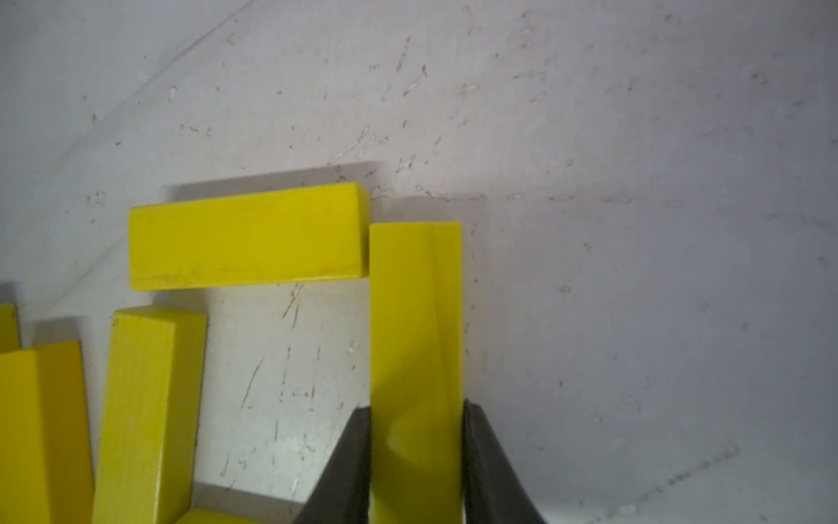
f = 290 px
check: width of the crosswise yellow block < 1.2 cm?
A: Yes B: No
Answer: B
